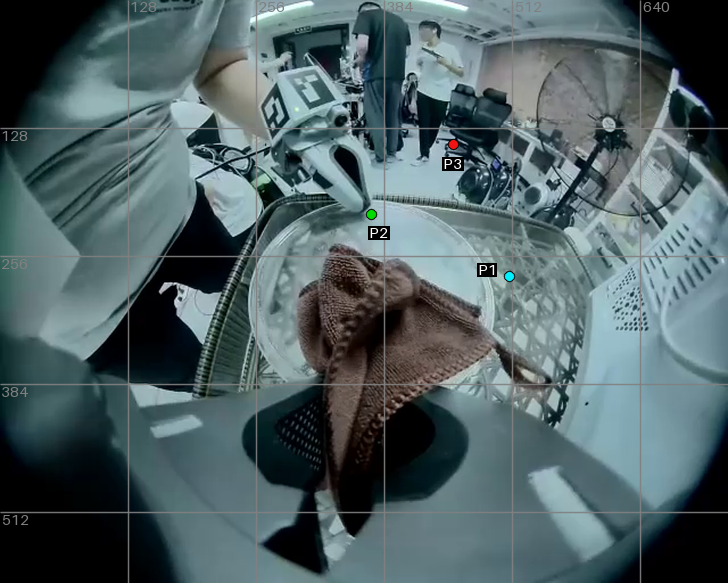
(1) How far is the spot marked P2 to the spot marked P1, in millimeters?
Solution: It's about 213 mm.
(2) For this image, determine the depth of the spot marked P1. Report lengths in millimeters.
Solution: I'd estimate 195 mm.
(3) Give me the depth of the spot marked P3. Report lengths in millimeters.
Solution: The camera is 2182 mm from the spot marked P3.
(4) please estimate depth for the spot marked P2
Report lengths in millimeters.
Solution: I'd estimate 235 mm.
